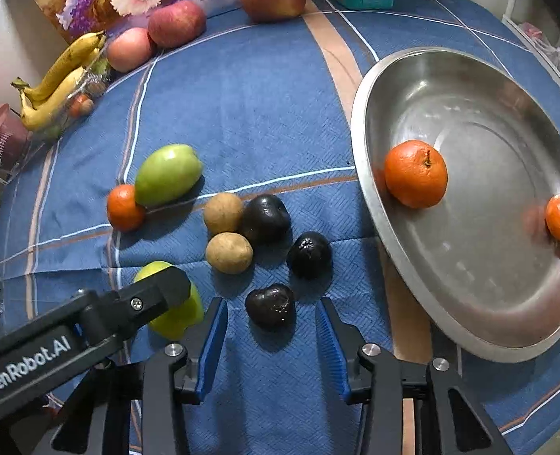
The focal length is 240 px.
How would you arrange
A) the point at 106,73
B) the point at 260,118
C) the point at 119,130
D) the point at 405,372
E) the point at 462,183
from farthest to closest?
the point at 106,73 > the point at 119,130 > the point at 260,118 > the point at 462,183 > the point at 405,372

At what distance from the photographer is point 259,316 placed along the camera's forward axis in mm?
123

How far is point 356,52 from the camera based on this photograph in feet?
0.55

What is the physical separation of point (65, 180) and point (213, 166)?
0.23m

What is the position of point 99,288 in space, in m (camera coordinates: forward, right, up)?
(0.164, -0.157, -0.051)

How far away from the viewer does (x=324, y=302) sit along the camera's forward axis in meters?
0.11

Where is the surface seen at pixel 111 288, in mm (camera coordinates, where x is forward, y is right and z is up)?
(160, -138, -48)

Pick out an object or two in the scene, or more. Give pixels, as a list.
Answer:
- steel pan [480, 334]

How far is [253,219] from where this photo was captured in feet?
0.44

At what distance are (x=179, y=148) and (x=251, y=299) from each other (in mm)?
108

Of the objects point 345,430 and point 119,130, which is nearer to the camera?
point 345,430

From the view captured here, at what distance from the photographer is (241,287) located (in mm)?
144

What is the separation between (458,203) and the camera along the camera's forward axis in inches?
5.16

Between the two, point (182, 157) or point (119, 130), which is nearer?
point (182, 157)

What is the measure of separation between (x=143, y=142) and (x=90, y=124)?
0.492ft

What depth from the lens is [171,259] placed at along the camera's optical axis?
6.18 inches

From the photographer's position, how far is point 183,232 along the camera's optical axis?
0.16 metres

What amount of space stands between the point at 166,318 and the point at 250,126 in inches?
5.58
